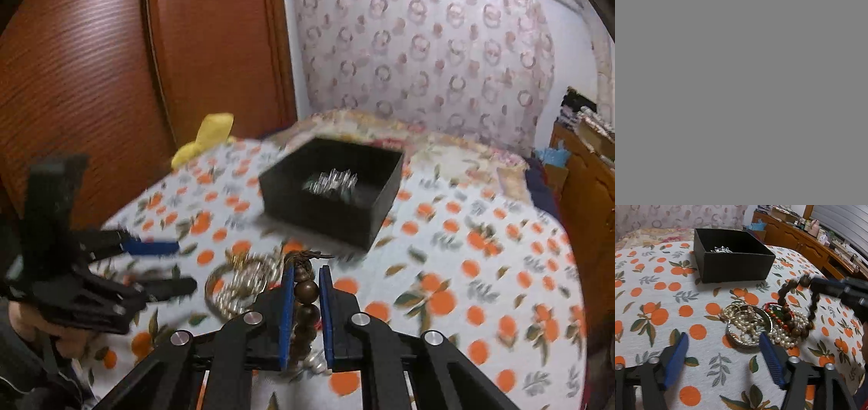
the spot at (811, 217) z distance from camera ... 1.475 meters.
the black box at (735, 261) depth (from camera) ... 0.196 meters.
measured distance the cluttered wooden dresser at (799, 236) to the spot at (686, 338) ... 1.692 meters.
the cluttered wooden dresser at (799, 236)-the bed at (623, 304) closer to camera ... The bed.
farther-by the spot at (822, 223) vs the spot at (730, 274) ... 1.132 meters.
depth of the spot at (828, 246) ... 1.194 meters.
depth reading for the spot at (685, 349) ... 0.105 meters.
the spot at (669, 325) depth (from camera) ... 0.143 meters.
